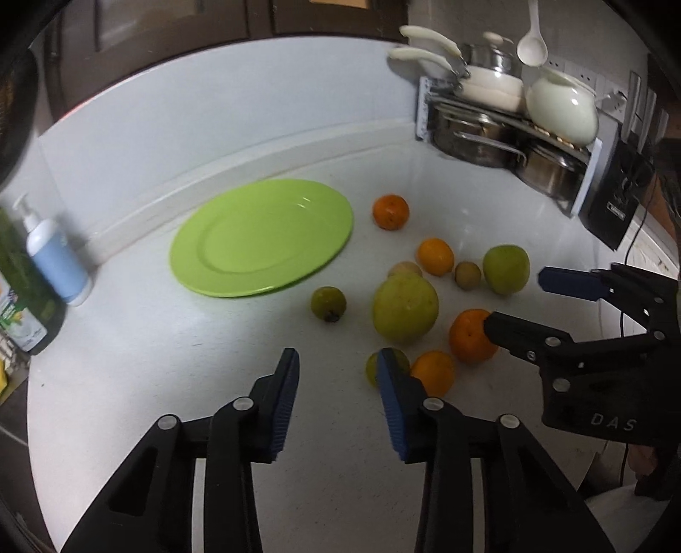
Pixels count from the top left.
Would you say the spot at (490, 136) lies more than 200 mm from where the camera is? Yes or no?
Yes
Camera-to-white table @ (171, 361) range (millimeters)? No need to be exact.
About 190 mm from the camera.
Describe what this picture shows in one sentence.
Black gripper jaws reach over a white kitchen surface holding an empty green plate and a group of green, orange and brown fruits, with pots and pans on a rack behind.
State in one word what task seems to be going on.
Sorting
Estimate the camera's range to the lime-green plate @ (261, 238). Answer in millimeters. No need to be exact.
The depth is 286 mm.
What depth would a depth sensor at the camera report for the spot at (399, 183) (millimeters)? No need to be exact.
Close to 377 mm.
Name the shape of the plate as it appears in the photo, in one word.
Oval
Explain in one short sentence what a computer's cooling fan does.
It moves air to carry heat away from the computer's components.
